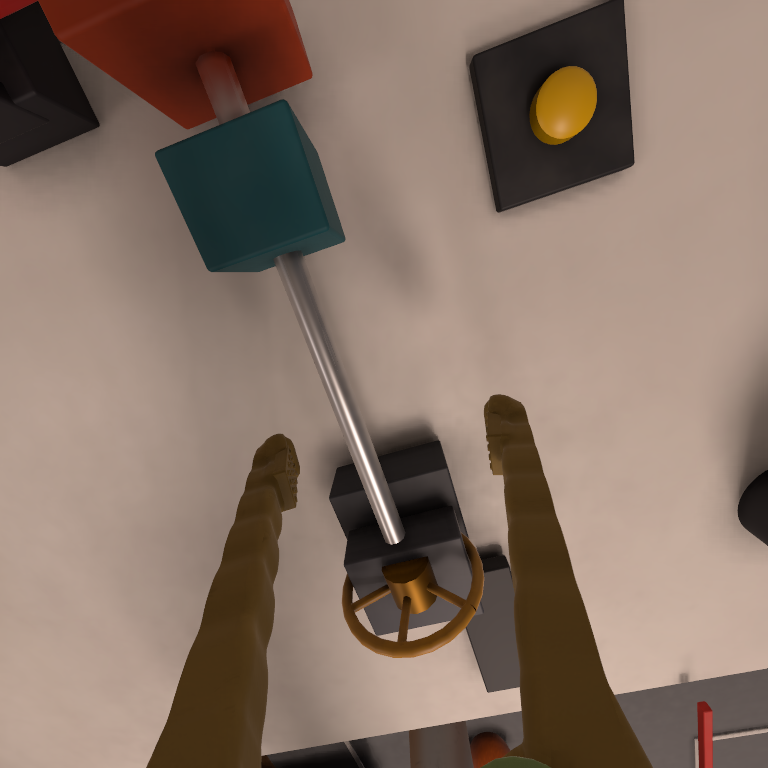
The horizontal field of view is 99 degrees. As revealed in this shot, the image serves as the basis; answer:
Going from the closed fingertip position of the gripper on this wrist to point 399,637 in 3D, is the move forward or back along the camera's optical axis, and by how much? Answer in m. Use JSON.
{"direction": "forward", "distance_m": 0.034}

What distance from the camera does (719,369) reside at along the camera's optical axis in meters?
0.274

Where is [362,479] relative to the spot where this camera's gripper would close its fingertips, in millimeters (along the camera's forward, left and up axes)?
(42, 17, -35)

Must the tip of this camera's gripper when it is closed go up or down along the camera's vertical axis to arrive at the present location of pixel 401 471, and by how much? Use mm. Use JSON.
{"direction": "down", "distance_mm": 44}

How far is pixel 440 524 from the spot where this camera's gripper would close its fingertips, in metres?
0.119

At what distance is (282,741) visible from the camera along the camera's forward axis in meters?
0.450

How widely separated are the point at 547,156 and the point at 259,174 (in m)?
0.189

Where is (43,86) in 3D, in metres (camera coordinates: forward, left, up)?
(0.189, 0.196, 0.171)

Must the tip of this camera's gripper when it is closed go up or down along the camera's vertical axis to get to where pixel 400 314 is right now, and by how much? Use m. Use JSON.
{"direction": "up", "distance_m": 0.083}

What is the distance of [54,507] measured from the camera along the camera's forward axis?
1.081ft

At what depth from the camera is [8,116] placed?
0.191 meters

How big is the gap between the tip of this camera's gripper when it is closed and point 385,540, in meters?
0.100

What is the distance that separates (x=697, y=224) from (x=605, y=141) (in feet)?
0.319

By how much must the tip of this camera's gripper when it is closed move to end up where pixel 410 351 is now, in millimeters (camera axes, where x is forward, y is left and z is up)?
(101, -19, 54)

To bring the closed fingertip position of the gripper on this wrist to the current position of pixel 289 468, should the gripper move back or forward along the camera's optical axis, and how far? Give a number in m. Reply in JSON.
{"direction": "back", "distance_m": 0.024}

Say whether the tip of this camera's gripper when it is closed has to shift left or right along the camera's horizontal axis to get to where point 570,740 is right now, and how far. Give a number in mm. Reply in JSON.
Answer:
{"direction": "right", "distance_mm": 21}

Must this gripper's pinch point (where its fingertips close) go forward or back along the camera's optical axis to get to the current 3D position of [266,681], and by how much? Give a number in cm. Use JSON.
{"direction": "back", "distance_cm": 10.3}

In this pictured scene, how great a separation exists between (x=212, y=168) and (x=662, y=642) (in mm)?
600

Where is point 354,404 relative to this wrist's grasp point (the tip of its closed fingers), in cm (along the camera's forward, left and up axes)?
(2.7, 2.1, 1.5)

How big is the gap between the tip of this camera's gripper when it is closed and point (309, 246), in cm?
10.7
